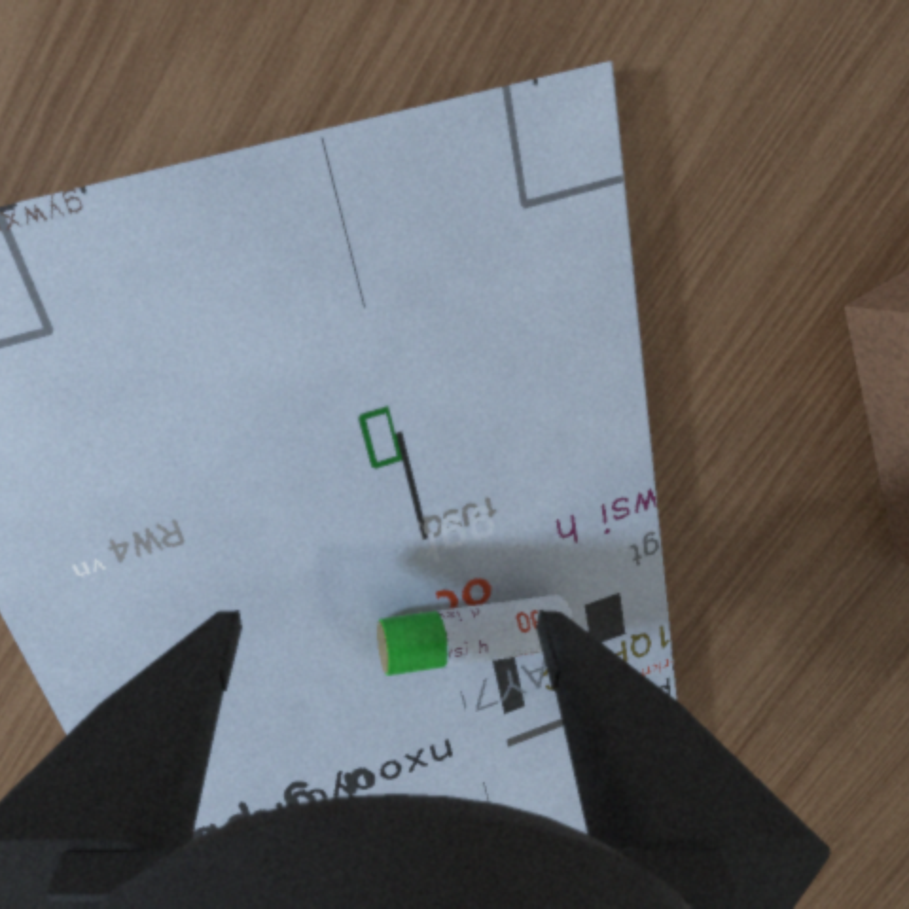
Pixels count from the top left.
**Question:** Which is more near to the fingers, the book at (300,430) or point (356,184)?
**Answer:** book at (300,430)

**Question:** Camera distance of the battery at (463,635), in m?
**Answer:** 0.162

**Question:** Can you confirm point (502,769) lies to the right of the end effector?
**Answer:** Yep.

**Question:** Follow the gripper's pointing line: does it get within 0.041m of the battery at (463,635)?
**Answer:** Yep.

